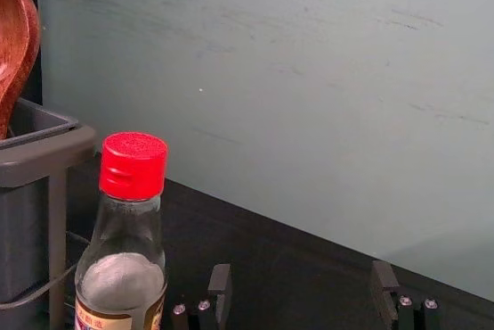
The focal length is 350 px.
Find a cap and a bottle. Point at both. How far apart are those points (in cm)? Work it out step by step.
Cap: at (133, 157), depth ≈ 15.5 cm
Bottle: at (120, 280), depth ≈ 17.5 cm
Difference across the image ≈ 6.4 cm
Depth difference = 17.5 − 15.5 = 2.0 cm
Total distance = √(difference across the image² + depth difference²) = √(6.4² + 2.0²) = 6.7 cm
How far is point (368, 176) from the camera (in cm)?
71.0
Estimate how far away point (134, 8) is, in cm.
73.2
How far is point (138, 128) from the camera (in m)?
0.825
